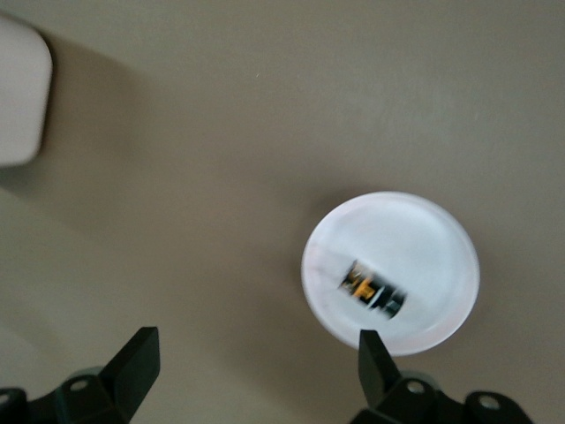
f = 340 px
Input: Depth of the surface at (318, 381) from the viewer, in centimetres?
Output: 43.7 centimetres.
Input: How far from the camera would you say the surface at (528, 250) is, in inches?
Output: 13.6 inches.
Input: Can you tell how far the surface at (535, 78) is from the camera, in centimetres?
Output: 32.4 centimetres.
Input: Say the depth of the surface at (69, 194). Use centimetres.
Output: 51.5 centimetres.
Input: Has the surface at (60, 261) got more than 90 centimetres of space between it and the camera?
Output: No.
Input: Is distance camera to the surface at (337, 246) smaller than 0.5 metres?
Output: Yes.
